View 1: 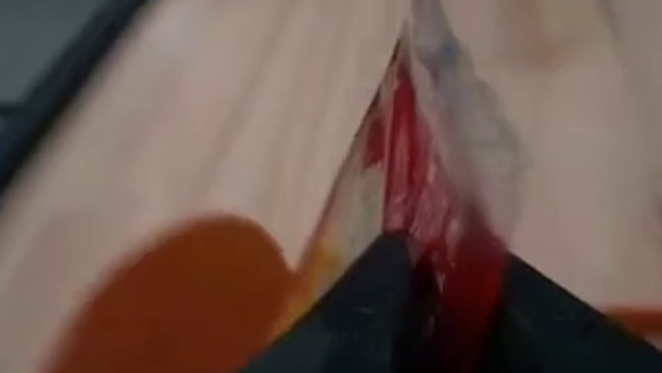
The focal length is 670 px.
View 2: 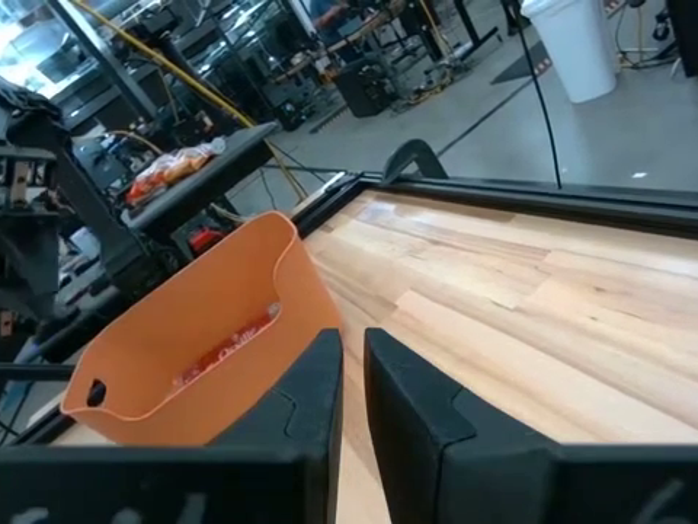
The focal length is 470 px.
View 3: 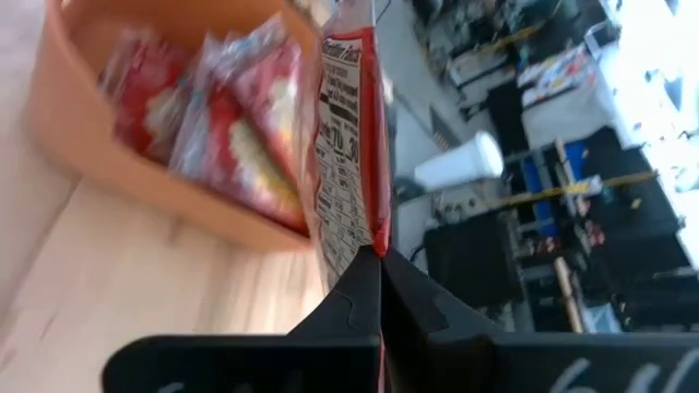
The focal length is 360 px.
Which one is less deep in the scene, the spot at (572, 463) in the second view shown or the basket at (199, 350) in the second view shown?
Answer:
spot at (572, 463) in the second view shown
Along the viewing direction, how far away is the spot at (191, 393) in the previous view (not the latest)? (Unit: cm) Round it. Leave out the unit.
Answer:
41
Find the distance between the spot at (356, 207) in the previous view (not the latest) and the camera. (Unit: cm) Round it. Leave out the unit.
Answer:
77
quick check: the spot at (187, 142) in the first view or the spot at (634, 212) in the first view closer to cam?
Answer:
spot at (634, 212) in the first view
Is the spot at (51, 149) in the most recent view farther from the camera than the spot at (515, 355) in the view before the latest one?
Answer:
No.
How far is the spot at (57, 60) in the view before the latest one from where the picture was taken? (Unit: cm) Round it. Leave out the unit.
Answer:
413
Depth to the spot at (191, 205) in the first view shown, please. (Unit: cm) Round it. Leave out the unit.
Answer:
40
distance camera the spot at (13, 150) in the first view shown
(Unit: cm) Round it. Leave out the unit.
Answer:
44
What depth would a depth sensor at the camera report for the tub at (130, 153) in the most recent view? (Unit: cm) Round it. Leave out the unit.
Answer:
20
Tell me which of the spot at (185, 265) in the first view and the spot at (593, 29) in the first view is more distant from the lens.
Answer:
spot at (593, 29) in the first view
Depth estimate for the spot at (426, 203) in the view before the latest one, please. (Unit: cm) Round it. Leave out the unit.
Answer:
63
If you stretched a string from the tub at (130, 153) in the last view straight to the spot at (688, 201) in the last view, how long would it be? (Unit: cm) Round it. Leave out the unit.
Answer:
352
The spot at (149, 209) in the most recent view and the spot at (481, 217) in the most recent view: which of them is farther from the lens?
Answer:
spot at (481, 217) in the most recent view
